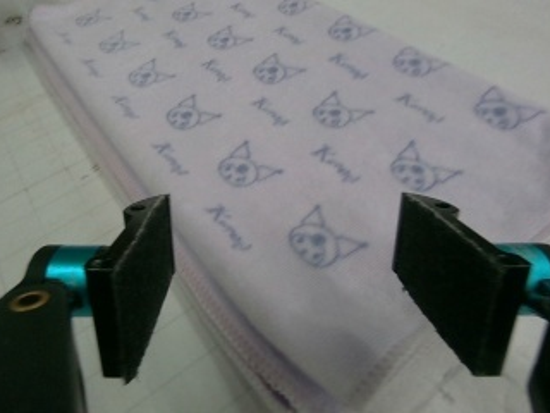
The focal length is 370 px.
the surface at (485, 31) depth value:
26.4 centimeters
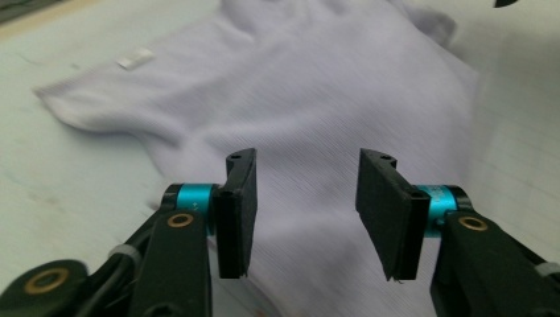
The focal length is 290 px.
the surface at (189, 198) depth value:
8.0 centimeters
